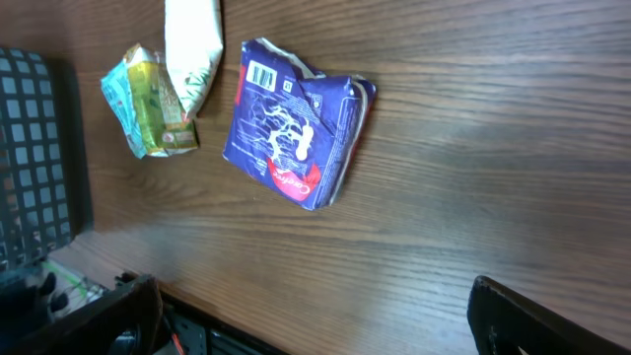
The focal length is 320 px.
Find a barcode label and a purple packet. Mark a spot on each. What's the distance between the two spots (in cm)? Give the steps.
Barcode label: pixel (261, 74), depth ≈ 28.8 cm
Purple packet: pixel (301, 107), depth ≈ 27.2 cm
Difference in the image plane ≈ 5.0 cm
Depth difference = 28.8 - 27.2 = 1.6 cm
Straight-line distance = √(difference in the image plane² + depth difference²) = √(5.0² + 1.6²) = 5.2 cm
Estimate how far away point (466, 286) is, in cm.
29.2
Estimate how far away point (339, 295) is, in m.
0.36
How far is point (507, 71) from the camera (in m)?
0.25
